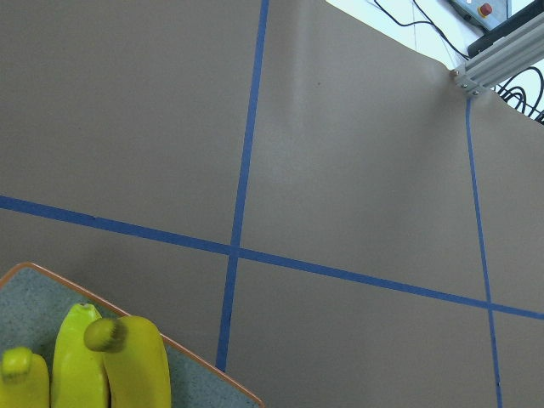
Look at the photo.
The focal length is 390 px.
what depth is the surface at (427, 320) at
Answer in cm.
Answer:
49.7
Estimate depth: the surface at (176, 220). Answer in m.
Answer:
0.375
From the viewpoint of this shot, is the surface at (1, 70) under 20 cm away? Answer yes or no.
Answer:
No
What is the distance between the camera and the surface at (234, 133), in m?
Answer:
0.435
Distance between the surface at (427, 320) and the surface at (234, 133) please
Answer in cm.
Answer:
33.2
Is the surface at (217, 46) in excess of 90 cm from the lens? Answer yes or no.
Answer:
No
